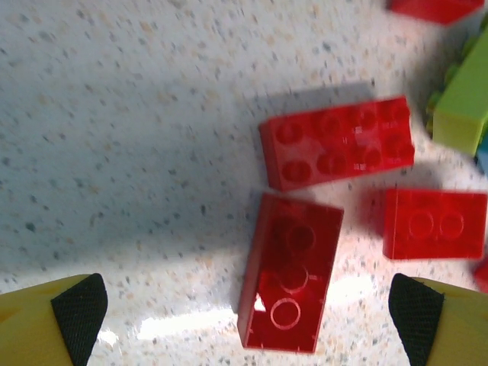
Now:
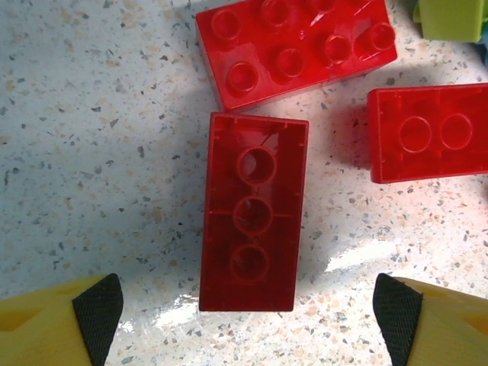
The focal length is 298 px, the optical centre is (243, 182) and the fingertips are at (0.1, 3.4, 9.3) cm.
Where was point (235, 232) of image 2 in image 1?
[276, 288]
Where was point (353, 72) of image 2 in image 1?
[380, 171]
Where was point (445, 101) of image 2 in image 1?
[446, 202]
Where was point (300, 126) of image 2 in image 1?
[337, 213]
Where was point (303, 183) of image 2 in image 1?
[334, 256]
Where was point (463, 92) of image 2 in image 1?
[460, 197]
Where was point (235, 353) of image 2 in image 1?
out of view
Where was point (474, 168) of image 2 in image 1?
[462, 255]
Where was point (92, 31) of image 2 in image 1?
[178, 111]
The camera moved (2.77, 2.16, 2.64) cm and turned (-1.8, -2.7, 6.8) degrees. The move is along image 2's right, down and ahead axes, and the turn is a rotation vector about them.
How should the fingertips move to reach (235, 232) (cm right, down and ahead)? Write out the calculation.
Match in image 1: (276, 288)
Lens distortion: small
With the camera's turn undone = (276, 288) rotated by (1.8, 2.7, -6.8) degrees = (302, 273)
Disparity in x = 302 − 235 = 67 px
Pixels from centre = 302 − 243 = 59 px
Depth = (focal length × move right − pixels from centre × move ahead) / disparity = (298 × 2.77 − 59 × 2.64) / 67 = (825.46 − 155.76) / 67 = 669.7 / 67 = 10.0 cm
Right of the camera = (x − centre x) × depth / focal length = (235 − 243) × 10.0 / 298 = -0.3 cm
Down from the camera = (y − centre y) × depth / focal length = (232 − 182) × 10.0 / 298 = 1.7 cm
From the fingertips = (right, down, depth) − fingertips = (-0.3, 1.7, 10.0) − (0.1, 3.4, 9.3) = (-0.4, -1.7, 0.7) cm
Is that point where the fingertips would close? maybe
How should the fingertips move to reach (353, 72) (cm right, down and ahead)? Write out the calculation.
Match in image 1: (380, 171)
Lens distortion: small
With the camera's turn undone = (380, 171) rotated by (1.8, 2.7, -6.8) degrees = (395, 144)
Disparity in y = 144 − 72 = 72 px
Pixels from centre = 144 − 182 = -38 px
Depth = (focal length × move down − pixels from centre × move ahead) / disparity = (298 × 2.16 − (-38) × 2.64) / 72 = (643.68 − (-100.32)) / 72 = 744 / 72 = 10.3 cm
Right of the camera = (x − centre x) × depth / focal length = (353 − 243) × 10.3 / 298 = 3.8 cm
Down from the camera = (y − centre y) × depth / focal length = (72 − 182) × 10.3 / 298 = -3.8 cm
From the fingertips = (right, down, depth) − fingertips = (3.8, -3.8, 10.3) − (0.1, 3.4, 9.3) = (3.7, -7.2, 1.0) cm
Is that point where the fingertips would close? no
